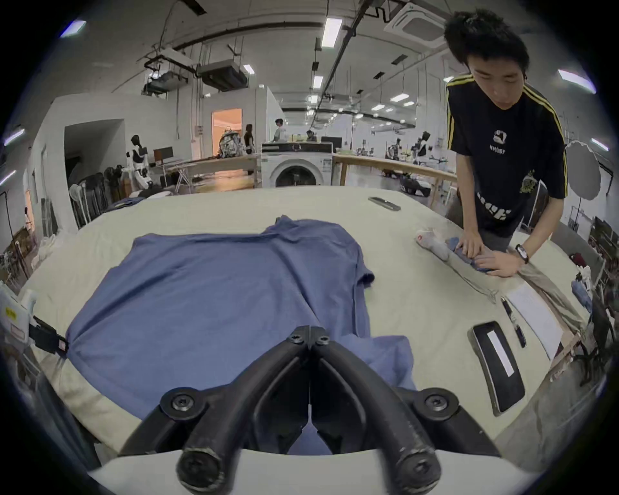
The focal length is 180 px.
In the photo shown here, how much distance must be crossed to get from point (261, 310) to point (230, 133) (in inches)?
70.73

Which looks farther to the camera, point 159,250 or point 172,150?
point 172,150

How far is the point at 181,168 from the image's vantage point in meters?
1.369

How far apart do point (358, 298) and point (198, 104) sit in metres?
7.255

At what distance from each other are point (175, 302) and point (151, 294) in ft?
0.243

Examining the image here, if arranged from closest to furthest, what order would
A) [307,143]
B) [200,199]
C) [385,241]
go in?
[385,241] < [200,199] < [307,143]

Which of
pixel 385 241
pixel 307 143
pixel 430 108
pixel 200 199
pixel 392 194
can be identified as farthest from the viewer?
pixel 430 108

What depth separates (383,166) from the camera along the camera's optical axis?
1.424m

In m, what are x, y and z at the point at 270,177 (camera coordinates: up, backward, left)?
(0.592, -1.444, 0.325)

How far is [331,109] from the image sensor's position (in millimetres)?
6410

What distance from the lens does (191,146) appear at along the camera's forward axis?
177.70 inches

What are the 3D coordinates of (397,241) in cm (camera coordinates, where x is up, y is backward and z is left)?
(1.8, -46.7, -24.1)

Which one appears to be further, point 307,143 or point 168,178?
point 168,178

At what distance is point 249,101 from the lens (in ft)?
15.121

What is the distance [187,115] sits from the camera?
3951 millimetres

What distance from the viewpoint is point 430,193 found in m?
3.555

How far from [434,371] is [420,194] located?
14.426 feet

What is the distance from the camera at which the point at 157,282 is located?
291 millimetres

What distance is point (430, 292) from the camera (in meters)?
0.295

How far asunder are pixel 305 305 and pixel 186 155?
6.584 metres

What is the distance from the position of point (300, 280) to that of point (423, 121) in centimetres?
714.7

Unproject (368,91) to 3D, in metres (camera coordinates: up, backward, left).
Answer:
(6.671, -5.680, -2.517)

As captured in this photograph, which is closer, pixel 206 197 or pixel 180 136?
pixel 206 197
